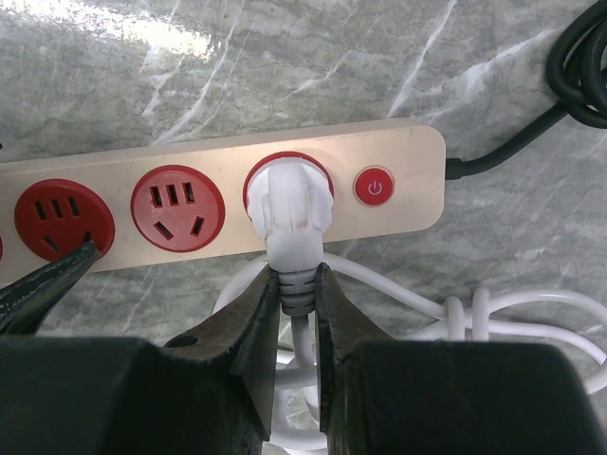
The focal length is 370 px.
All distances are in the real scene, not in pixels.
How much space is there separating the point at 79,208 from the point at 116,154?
27 mm

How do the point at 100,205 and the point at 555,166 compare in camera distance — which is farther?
the point at 555,166

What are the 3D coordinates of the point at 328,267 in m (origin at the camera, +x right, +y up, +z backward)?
(0.007, -0.016, -0.139)

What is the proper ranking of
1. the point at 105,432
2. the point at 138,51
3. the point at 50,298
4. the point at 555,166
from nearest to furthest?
1. the point at 105,432
2. the point at 50,298
3. the point at 138,51
4. the point at 555,166

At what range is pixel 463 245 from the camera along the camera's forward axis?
0.665ft

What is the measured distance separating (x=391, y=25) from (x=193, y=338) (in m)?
0.150

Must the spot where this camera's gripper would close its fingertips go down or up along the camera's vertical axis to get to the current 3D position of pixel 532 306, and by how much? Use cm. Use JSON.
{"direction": "down", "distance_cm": 3.1}

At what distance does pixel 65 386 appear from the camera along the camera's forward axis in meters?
0.032

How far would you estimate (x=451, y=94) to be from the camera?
173mm

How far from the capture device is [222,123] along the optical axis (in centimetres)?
16.8

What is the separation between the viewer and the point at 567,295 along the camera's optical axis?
21.2 centimetres

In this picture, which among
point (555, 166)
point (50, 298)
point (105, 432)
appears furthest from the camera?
point (555, 166)

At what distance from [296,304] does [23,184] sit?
0.375 feet

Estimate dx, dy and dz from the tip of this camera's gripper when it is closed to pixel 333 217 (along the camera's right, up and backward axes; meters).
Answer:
(0.015, 0.022, -0.010)

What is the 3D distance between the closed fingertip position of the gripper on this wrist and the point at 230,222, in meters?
0.034

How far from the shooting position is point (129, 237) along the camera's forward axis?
153mm

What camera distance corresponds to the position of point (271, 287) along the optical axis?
0.377 feet

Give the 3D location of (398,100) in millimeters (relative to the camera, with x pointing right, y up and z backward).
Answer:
(41, 57, -172)

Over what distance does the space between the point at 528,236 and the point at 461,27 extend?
4.56 inches

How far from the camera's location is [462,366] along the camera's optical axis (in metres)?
0.033

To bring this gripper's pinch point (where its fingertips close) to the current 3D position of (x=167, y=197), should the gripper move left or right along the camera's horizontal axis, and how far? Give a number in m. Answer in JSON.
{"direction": "left", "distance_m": 0.051}

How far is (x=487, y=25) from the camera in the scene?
0.536 feet

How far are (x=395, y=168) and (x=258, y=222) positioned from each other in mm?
60

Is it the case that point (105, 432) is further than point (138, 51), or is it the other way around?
point (138, 51)

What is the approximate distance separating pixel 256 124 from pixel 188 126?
30 mm

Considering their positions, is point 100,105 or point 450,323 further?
point 450,323

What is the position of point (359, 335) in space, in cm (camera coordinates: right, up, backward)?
(1.1, -2.3, -8.0)
